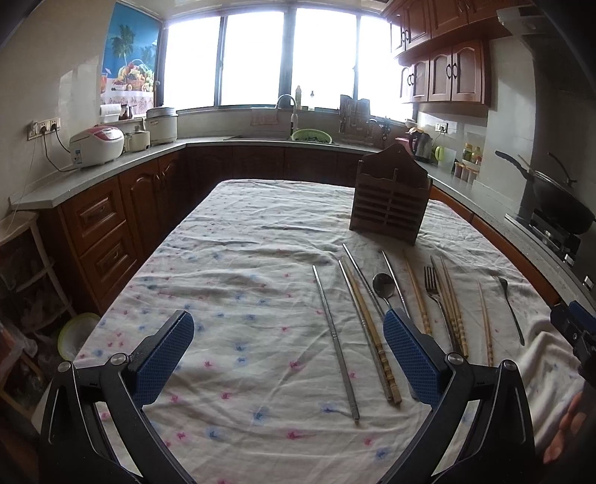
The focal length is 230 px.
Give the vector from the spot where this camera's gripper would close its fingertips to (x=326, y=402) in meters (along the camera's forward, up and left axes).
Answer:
(0.032, -0.102, -0.034)

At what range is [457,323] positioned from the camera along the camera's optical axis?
23.2 cm

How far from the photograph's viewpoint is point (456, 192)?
0.695 meters

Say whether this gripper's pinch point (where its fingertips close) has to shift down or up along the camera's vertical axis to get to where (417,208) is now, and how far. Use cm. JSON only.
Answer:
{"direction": "up", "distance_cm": 10.2}

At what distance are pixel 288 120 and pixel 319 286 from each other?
1.876 meters

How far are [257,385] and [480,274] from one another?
44.2 centimetres

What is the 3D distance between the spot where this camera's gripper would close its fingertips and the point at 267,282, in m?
0.172

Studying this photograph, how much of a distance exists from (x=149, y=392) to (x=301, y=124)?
6.746ft

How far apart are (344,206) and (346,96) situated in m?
1.579

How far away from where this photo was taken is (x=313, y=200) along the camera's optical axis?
1.900 feet

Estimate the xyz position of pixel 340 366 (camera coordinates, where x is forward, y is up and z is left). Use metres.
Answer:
(0.196, -0.118, -0.052)

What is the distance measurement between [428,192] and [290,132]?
63.77 inches

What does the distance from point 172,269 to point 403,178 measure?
1.509ft

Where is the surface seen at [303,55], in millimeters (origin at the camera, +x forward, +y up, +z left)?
(1651, 1807, -155)

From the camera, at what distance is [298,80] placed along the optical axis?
5.862 ft

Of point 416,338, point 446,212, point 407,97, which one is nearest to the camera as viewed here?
point 416,338

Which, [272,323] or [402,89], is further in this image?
[402,89]

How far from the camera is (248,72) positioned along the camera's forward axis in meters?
1.761

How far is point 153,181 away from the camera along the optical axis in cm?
113.5

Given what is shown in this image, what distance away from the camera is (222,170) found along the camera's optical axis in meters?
1.518

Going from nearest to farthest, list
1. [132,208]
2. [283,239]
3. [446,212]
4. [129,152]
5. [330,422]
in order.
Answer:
[330,422], [283,239], [446,212], [132,208], [129,152]

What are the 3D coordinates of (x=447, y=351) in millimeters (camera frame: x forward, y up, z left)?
(199, -126, -188)

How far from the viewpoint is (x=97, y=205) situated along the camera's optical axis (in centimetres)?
71.6

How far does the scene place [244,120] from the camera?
1823mm

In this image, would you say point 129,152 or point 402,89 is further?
point 402,89

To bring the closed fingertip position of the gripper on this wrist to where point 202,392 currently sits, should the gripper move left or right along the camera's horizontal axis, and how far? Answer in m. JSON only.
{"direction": "left", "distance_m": 0.073}

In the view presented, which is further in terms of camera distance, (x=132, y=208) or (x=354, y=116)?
(x=354, y=116)
